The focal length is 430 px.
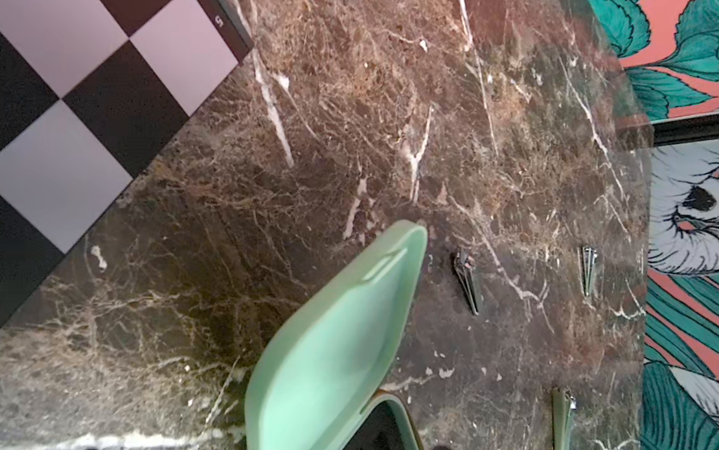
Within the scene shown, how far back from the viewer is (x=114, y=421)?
0.497 feet

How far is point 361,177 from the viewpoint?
0.271m

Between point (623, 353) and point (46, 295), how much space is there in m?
0.731

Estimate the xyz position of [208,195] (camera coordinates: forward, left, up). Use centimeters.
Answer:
(18.7, 6.8, 1.3)

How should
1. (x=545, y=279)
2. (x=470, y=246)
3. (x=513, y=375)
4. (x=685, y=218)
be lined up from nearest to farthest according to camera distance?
(x=470, y=246) < (x=513, y=375) < (x=545, y=279) < (x=685, y=218)

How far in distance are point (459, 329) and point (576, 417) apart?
27.6cm

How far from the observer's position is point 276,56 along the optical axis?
221 millimetres

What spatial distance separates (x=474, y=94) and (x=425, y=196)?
0.362 feet

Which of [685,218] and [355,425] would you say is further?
[685,218]

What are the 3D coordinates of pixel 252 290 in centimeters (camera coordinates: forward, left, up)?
(20.5, 5.2, -3.0)

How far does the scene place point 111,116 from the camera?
12.8 centimetres

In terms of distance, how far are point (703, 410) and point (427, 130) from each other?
0.701 m

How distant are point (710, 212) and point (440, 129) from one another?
27.80 inches

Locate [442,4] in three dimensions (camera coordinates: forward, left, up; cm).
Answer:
(35.0, -5.8, 15.5)

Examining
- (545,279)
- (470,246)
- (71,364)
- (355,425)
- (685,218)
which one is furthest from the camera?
(685,218)

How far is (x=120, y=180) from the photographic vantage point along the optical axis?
5.11 inches

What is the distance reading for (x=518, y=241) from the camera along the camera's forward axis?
0.441m

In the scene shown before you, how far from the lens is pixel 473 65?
0.385 metres

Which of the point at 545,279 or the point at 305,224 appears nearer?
the point at 305,224

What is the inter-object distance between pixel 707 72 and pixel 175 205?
2.806 ft

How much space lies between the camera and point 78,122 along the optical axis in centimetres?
12.0

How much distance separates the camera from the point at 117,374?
0.153 meters

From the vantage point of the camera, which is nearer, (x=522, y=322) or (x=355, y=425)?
(x=355, y=425)
